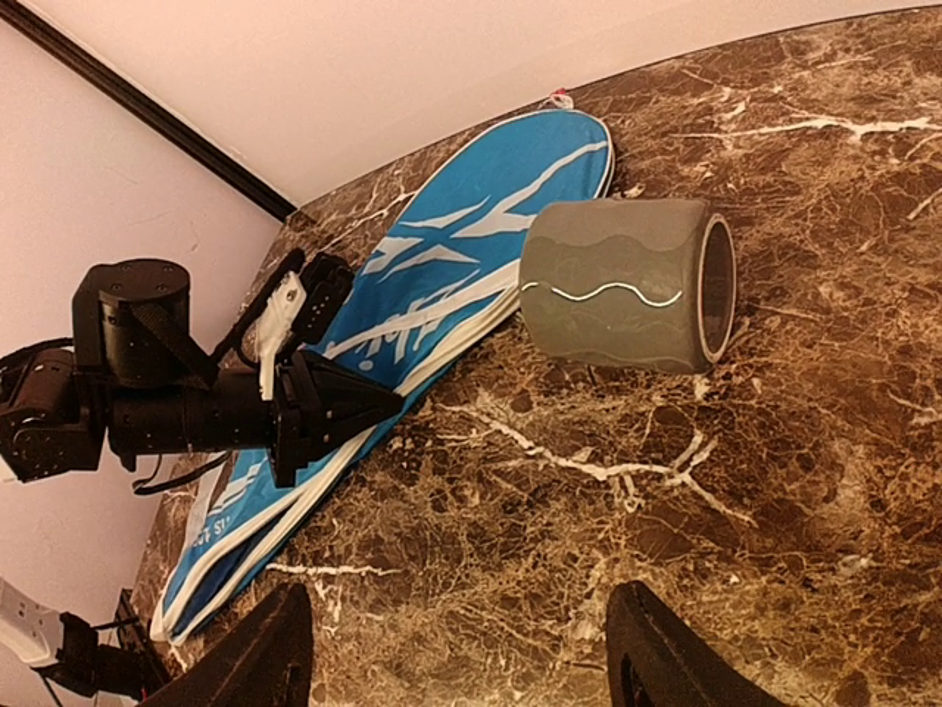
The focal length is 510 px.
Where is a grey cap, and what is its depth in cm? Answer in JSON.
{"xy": [626, 283], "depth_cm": 20.7}
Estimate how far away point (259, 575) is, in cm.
41.0
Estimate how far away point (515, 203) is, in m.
0.388
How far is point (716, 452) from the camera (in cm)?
22.3
